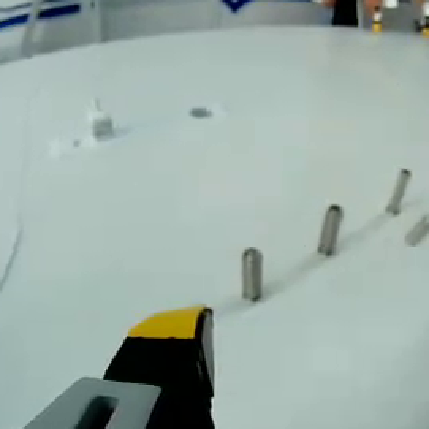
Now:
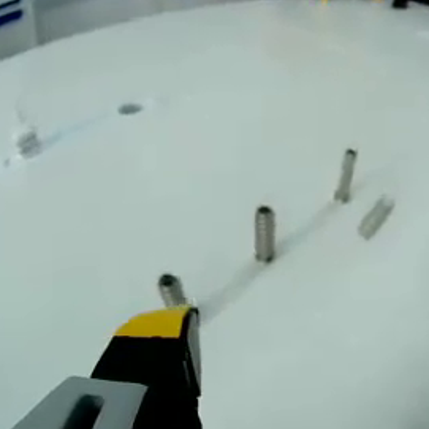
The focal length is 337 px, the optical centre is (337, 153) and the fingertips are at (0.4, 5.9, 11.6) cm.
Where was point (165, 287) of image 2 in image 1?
[248, 258]
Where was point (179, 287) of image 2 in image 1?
[260, 260]
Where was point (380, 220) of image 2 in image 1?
[423, 233]
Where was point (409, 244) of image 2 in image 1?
out of view
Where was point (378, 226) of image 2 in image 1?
[421, 238]
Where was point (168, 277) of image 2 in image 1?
[252, 250]
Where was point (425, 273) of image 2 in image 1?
out of view
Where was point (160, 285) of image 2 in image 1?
[244, 257]
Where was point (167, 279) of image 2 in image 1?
[251, 251]
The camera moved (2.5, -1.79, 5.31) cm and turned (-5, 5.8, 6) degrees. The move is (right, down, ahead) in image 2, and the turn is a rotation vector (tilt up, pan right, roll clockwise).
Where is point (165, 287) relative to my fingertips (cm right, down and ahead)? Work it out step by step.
Match in image 1: (248, 258)
Lens distortion: too large to triangulate
Depth by eye ≈ 17.3 cm
Right of the camera ≈ -10.4 cm
Down from the camera ≈ 8.1 cm
Offset = (right, down, depth) − fingertips = (-10.4, 8.1, 17.3) − (0.4, 5.9, 11.6) = (-10.8, 2.2, 5.7) cm
Would the fingertips close on that exact spot? no
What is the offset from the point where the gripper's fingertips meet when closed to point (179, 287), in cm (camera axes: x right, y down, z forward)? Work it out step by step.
Match in image 1: (260, 260)
Lens distortion: too large to triangulate
Depth by eye ≈ 18.3 cm
Right of the camera ≈ -9.9 cm
Down from the camera ≈ 8.4 cm
Offset = (right, down, depth) − fingertips = (-9.9, 8.4, 18.3) − (0.4, 5.9, 11.6) = (-10.3, 2.5, 6.7) cm
Would the fingertips close on that exact spot? no
